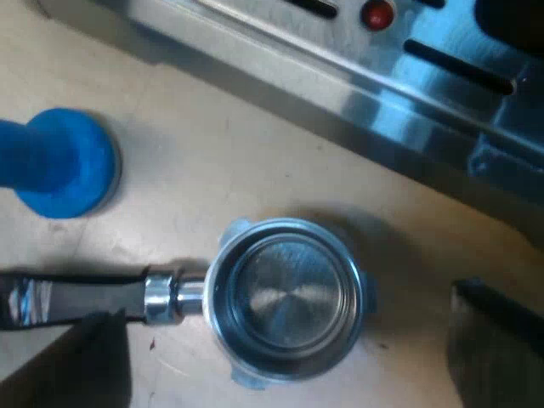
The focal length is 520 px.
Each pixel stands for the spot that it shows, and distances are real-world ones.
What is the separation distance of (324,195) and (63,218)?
119 millimetres

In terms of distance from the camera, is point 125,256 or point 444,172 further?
point 125,256

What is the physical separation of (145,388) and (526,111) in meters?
0.194

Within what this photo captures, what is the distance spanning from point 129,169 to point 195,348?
0.289 feet

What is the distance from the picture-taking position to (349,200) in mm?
224

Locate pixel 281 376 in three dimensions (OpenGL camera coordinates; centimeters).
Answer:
(0.1, -5.8, -18.5)

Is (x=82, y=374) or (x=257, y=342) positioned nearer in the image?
(x=82, y=374)

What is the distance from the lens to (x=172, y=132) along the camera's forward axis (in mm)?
240

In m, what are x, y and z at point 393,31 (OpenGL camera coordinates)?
(0.036, 0.058, -0.167)

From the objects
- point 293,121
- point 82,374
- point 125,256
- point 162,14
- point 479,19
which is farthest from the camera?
point 125,256

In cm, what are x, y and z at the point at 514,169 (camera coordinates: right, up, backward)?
(7.2, 1.3, -16.1)

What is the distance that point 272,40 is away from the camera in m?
0.175

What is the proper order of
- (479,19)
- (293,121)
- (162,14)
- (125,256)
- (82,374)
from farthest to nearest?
(125,256), (293,121), (162,14), (479,19), (82,374)

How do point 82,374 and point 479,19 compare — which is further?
point 479,19

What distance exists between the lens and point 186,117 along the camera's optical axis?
0.239 m

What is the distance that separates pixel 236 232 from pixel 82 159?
8.3 cm

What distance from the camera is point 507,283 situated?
0.212m

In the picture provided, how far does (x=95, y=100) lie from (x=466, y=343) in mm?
209

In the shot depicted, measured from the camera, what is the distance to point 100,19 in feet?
0.668

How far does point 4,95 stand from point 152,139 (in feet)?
0.266

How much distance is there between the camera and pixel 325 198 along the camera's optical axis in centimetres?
22.6

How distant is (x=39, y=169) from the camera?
0.210 meters

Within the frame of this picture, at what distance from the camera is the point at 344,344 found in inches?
7.35
